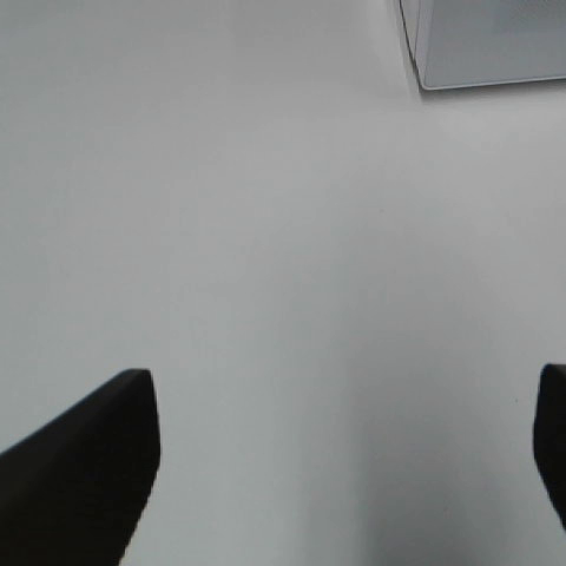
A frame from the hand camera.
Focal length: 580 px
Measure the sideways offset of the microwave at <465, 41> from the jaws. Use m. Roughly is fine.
0.08 m right, approximately.
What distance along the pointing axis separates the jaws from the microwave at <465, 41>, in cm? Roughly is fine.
Roughly 29 cm ahead of the tips.
